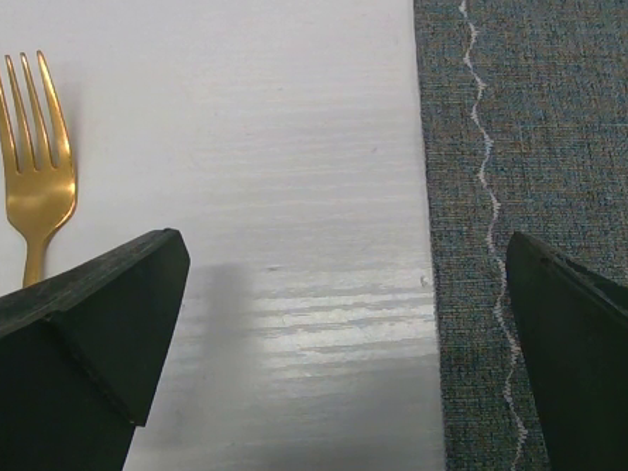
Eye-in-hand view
The sideways correction needed to align the end effector with the gold fork at x=41, y=192 is 0.109 m to the left.
From the look of it, the gold fork at x=41, y=192 is 0.195 m from the camera.
